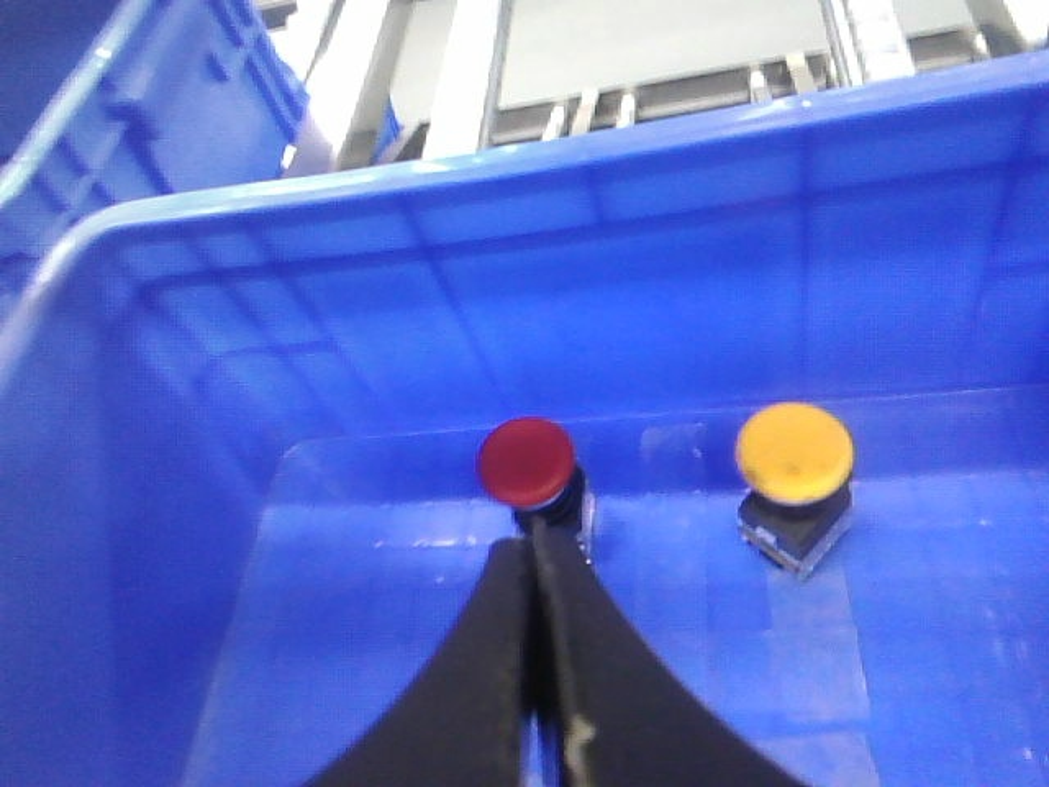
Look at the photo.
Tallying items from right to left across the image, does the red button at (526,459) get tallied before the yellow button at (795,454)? no
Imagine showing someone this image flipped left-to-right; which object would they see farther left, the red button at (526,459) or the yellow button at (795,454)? the yellow button
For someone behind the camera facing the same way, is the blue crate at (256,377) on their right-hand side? no
